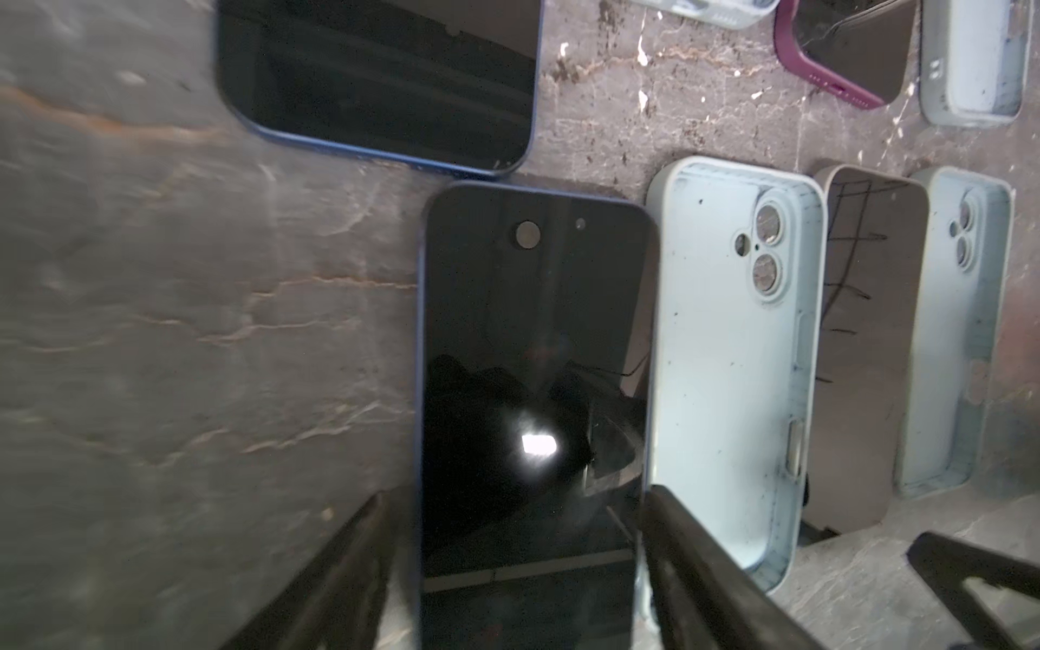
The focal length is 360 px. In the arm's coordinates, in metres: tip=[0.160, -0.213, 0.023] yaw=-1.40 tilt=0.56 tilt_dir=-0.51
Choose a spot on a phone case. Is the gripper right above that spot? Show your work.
Phone case: pixel (951, 456)
Going straight down, the gripper lands at: (505, 501)
Error right in the picture ≈ 0.264 m
Error up in the picture ≈ -0.030 m, ignoring height (the point only appears above the landing spot because of the viewpoint)
Picture right, in the arm's axes = (cos(yaw), sin(yaw)) = (cos(-1.40), sin(-1.40)) = (0.170, -0.985)
Picture up, in the arm's axes = (-sin(yaw), cos(yaw)) = (0.985, 0.170)
Move = error right × picture right + error up × picture up = 0.264 × (0.170, -0.985) + (-0.030) × (0.985, 0.170) = (0.015, -0.265) m
New position = tip + move = (0.160, -0.213) + (0.015, -0.265) = (0.175, -0.478) m
Length of the move = √(0.015² + (-0.265)²) = 0.265 m
Lined up (within 0.02 m)? 0.265 ≥ 0.02, so no
